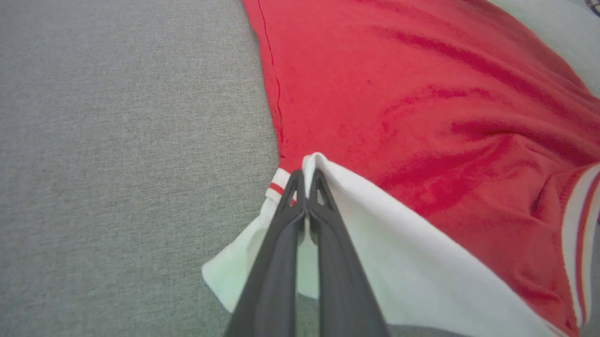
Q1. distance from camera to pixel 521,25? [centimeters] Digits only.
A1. 25.5

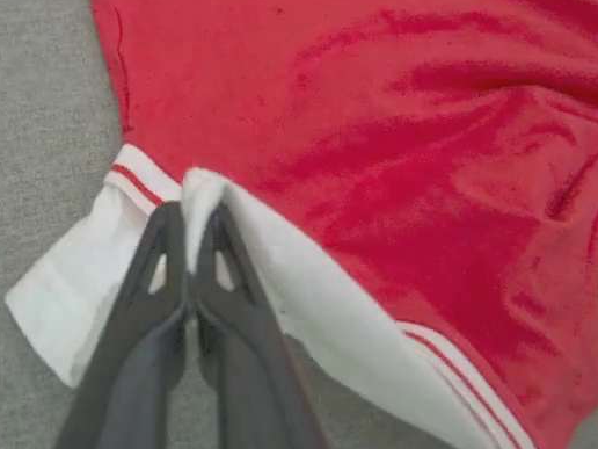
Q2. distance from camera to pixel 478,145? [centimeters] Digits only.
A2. 23.4

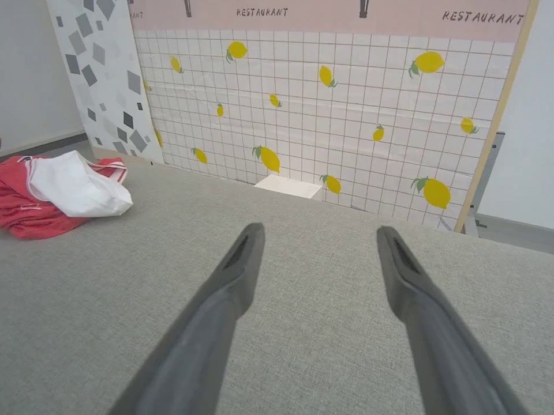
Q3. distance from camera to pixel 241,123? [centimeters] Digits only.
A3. 106.4

